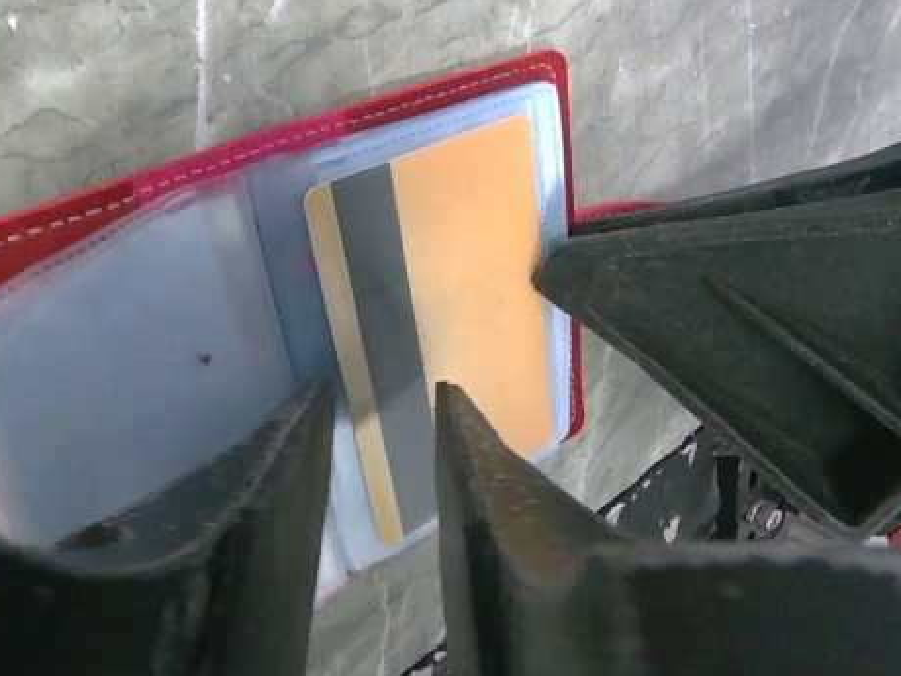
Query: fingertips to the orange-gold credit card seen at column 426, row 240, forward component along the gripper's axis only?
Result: 0.026 metres
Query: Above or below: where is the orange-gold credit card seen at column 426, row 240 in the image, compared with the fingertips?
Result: above
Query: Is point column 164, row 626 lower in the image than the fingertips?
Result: yes
